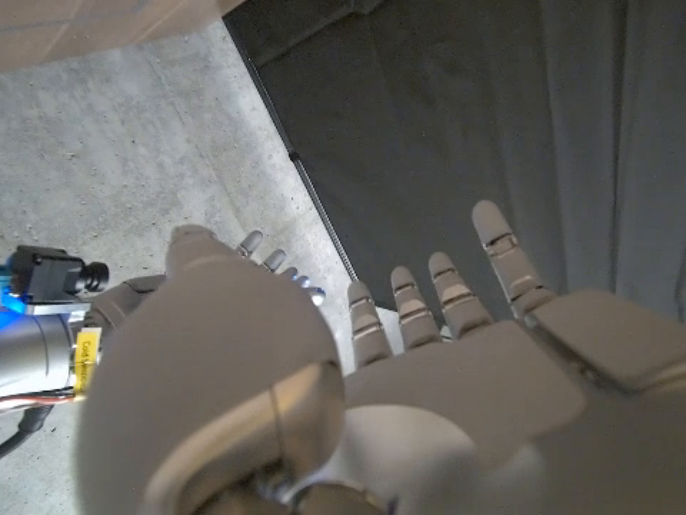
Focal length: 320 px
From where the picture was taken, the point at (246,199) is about thirty-seven inches away.
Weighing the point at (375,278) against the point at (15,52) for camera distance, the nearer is the point at (15,52).
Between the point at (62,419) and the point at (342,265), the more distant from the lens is the point at (342,265).
